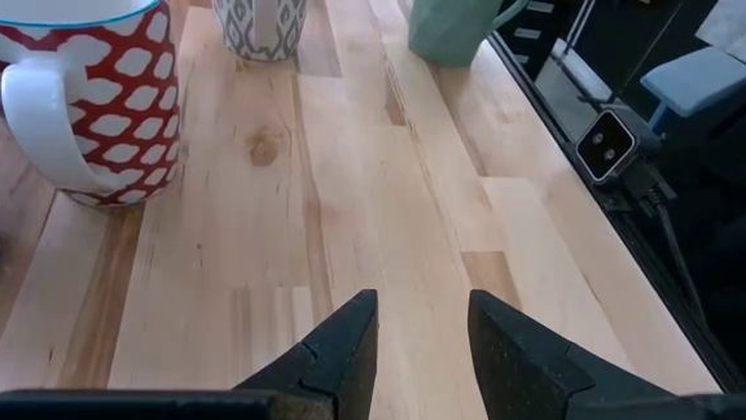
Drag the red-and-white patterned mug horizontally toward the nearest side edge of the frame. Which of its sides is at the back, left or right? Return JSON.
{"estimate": "right"}

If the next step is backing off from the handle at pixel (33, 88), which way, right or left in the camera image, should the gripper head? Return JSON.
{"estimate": "right"}

